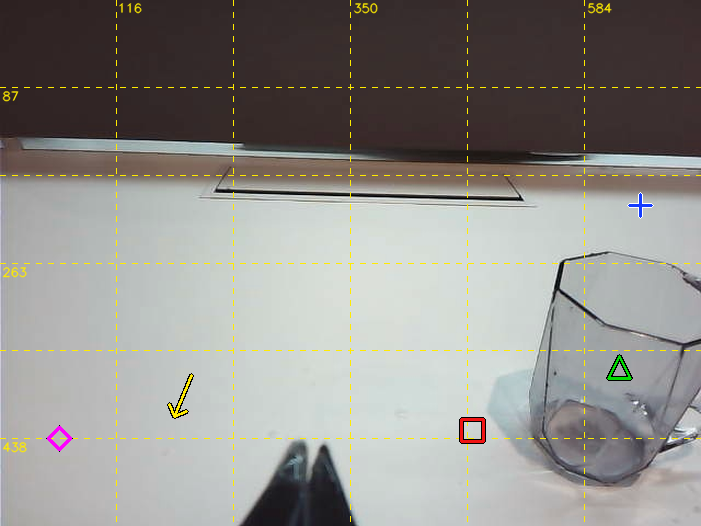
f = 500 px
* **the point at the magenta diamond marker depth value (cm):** 28
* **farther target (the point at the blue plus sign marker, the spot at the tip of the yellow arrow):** point at the blue plus sign marker
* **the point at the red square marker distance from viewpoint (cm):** 29
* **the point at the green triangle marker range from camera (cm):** 22
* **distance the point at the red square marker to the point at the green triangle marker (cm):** 10
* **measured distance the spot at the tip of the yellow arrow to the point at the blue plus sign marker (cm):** 56
